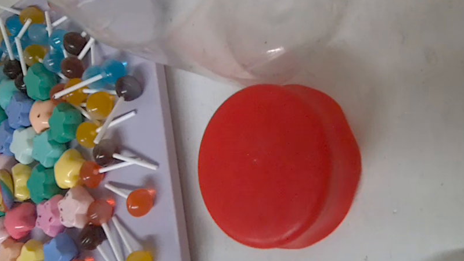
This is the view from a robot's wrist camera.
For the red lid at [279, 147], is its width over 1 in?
Yes

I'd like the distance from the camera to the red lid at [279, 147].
6.2 in.

